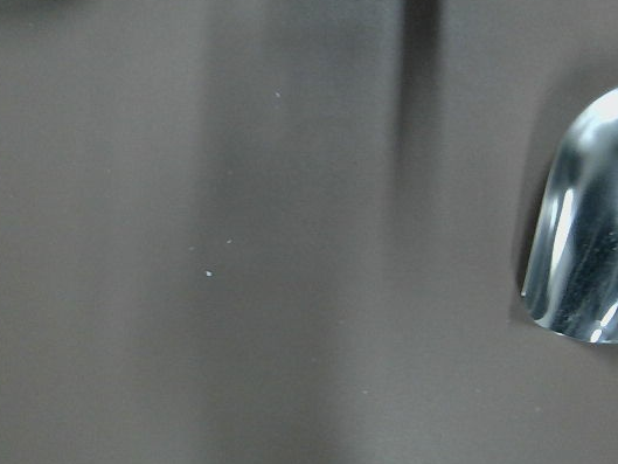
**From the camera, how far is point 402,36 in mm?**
The depth is 330 millimetres.

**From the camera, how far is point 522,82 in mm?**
The depth is 322 millimetres.

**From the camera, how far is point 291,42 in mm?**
The depth is 337 millimetres.

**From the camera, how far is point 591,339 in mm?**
The depth is 302 millimetres.

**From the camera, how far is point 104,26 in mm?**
The depth is 349 millimetres.

